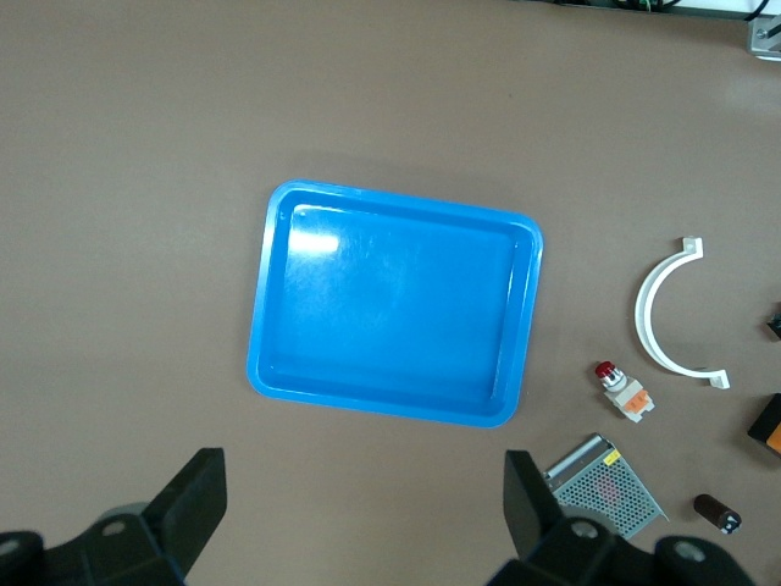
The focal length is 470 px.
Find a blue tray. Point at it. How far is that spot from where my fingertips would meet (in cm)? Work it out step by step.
Where the fingertips would meet: at (364, 477), depth ≈ 16.4 cm
Blue tray: at (394, 302), depth ≈ 59.8 cm
Forward = object depth - fingertip depth = 59.8 - 16.4 = 43.4 cm
Right of the fingertips ≈ 1.1 cm
Down from the fingertips ≈ -5.7 cm
Distance = sqrt(forward^2 + right^2 + down^2) = sqrt(43.4^2 + 1.1^2 + (-5.7)^2) = 43.8 cm
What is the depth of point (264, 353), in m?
0.581
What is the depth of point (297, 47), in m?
0.577
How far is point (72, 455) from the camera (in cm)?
59.3
